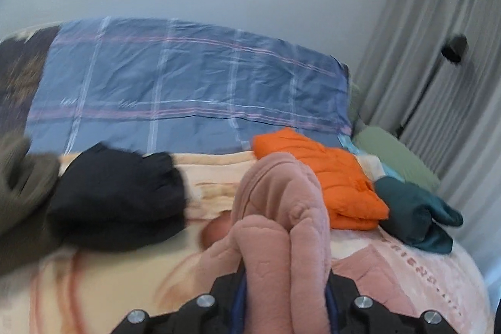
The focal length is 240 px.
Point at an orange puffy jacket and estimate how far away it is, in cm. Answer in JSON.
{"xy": [354, 205], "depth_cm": 46.8}
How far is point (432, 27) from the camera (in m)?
0.928
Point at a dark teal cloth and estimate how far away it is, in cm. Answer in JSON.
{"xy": [417, 212], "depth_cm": 50.5}
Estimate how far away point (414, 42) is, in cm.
104.9
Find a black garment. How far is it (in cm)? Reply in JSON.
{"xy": [114, 200], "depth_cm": 26.1}
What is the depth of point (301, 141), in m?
0.607
